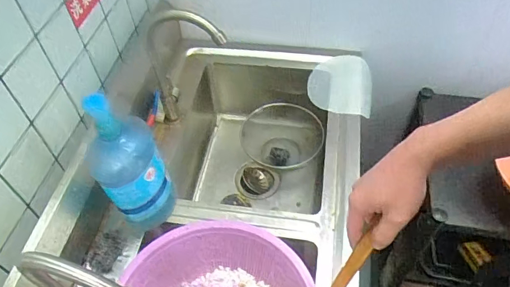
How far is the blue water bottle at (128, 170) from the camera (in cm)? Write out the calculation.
Edge pixels: (98, 93), (150, 229)
Actual size ≈ 23.6 cm
Apparent size = sqrt((150 - 98)^2 + (229 - 93)^2) = 146 px
Focal length ≈ 420 px
Distance from the camera = focal length * actual size / apparent size = 420 * 23.6 / 146 = 67.9 cm
